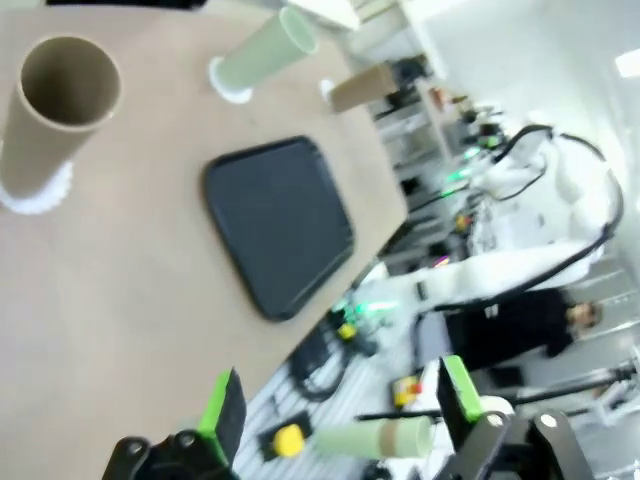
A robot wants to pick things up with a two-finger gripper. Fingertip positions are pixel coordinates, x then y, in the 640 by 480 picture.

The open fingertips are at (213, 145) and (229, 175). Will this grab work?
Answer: Yes

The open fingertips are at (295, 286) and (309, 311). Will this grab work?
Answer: Yes

